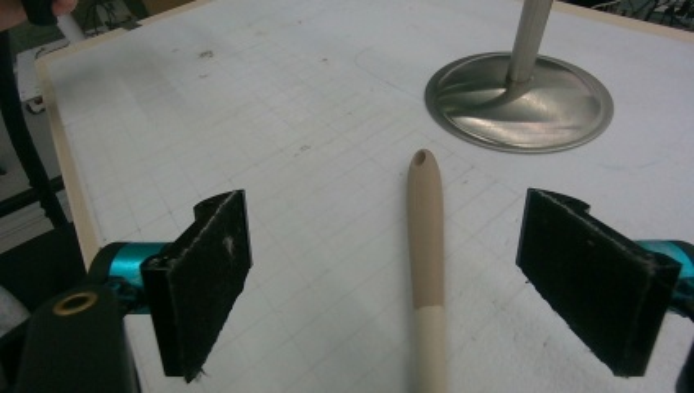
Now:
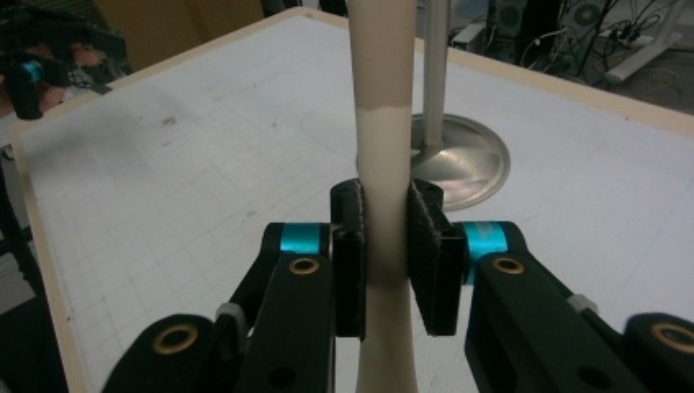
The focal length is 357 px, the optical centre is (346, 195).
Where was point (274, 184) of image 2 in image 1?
[329, 118]
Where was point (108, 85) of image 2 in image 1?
[139, 22]
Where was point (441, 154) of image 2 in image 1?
[529, 94]
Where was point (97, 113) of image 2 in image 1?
[127, 46]
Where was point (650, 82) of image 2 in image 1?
out of view
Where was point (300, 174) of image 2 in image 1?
[359, 109]
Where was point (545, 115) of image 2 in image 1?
[650, 57]
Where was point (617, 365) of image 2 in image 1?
on the gripper
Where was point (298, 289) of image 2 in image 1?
on the gripper
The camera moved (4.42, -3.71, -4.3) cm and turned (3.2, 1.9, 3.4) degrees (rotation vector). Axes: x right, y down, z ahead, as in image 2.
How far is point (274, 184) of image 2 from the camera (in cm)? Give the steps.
In image 1: (329, 118)
Lens distortion: small
Without the rotation = (329, 118) rotated by (-3.2, -1.9, -3.4) degrees = (313, 140)
Parallax in y = 140 − 184 = -44 px
Pixels from centre = 140 − 195 = -55 px
Depth = (focal length × move down − pixels from centre × move ahead) ÷ parallax = (357 × (-3.71) − (-55) × (-4.3)) ÷ (-44) = (-1324.47 − 236.5) ÷ (-44) = -1560.97 ÷ (-44) = 35.5 cm
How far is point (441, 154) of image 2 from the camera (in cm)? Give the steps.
In image 1: (529, 94)
Lens distortion: small
Without the rotation = (529, 94) rotated by (-3.2, -1.9, -3.4) degrees = (506, 107)
Parallax in x = 506 − 441 = 65 px
Pixels from centre = 506 − 346 = 160 px
Depth = (focal length × move right − pixels from centre × move ahead) ÷ parallax = (357 × 4.42 − 160 × (-4.3)) ÷ 65 = (1577.94 − (-688)) ÷ 65 = 2265.94 ÷ 65 = 34.9 cm
